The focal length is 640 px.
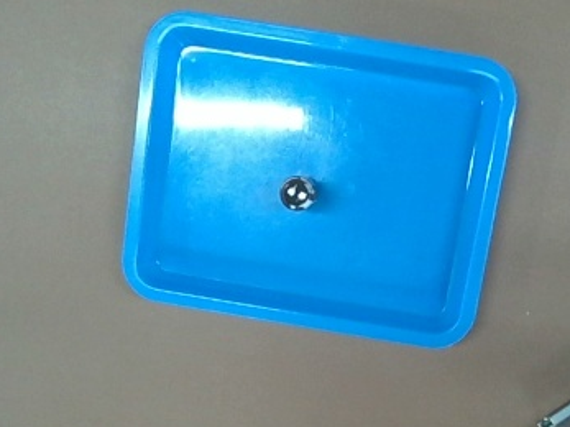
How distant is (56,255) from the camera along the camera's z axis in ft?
2.143

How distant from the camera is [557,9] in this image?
0.571 m

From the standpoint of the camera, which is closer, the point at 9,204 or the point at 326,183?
the point at 326,183

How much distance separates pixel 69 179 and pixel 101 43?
13.2 cm

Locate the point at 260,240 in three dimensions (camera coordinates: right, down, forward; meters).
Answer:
(-0.023, 0.027, 0.622)

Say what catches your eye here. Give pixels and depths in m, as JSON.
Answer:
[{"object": "blue tray", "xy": [158, 263], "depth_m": 0.635}]

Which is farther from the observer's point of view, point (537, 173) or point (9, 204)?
point (9, 204)

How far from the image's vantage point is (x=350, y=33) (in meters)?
0.599

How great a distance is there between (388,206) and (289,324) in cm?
14.6

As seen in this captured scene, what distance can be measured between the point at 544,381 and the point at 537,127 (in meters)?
0.247

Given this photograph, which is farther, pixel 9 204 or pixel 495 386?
pixel 9 204

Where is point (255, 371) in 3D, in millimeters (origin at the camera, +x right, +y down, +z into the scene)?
(-29, 159, 632)

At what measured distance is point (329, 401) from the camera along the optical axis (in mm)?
623

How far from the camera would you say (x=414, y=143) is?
59.5 centimetres

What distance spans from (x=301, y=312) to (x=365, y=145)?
16.8 centimetres

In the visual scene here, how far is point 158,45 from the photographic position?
0.596 meters

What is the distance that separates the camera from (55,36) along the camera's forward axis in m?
0.639

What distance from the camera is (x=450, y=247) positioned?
0.596 meters
